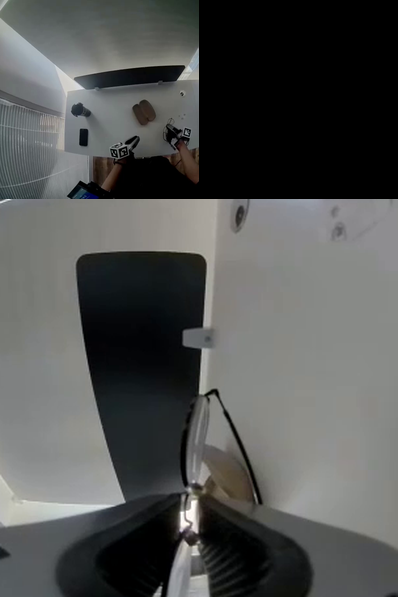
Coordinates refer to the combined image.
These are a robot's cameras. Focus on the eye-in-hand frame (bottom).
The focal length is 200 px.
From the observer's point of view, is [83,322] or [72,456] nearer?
[83,322]

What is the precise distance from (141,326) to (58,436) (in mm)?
584

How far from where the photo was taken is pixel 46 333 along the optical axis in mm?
474

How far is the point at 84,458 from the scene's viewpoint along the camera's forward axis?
70.4 centimetres

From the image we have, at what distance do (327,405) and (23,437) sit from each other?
0.939 meters

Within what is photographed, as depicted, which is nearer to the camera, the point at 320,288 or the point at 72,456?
the point at 320,288

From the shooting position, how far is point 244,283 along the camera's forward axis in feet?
0.752

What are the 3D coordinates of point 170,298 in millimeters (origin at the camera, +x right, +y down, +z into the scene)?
(-51, -182, 338)

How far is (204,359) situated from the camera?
41.4cm

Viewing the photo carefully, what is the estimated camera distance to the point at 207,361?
417 mm

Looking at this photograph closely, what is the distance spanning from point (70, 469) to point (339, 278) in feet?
3.173

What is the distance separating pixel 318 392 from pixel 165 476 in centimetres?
52.9

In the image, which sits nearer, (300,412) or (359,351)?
(359,351)

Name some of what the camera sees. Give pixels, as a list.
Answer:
- wire-framed glasses (194, 443)

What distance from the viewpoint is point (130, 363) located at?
381mm

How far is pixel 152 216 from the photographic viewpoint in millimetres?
387

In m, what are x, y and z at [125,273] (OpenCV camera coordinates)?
(-0.128, -0.219, 0.297)

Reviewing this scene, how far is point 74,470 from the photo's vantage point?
0.728 metres
